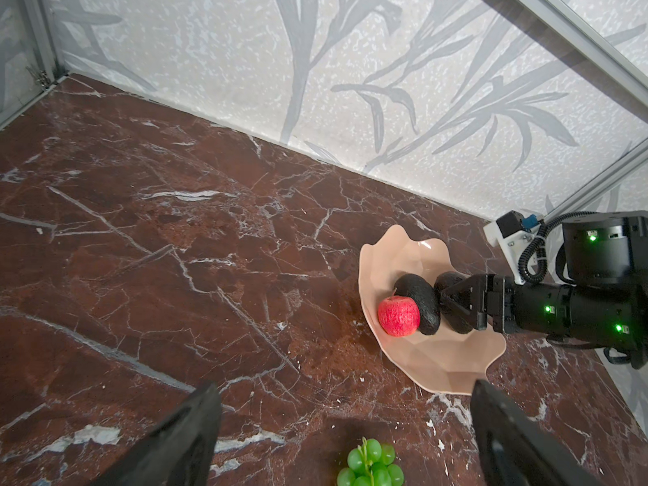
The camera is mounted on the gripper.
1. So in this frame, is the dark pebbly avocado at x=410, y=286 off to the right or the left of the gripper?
right
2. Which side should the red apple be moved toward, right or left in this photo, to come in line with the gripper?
left
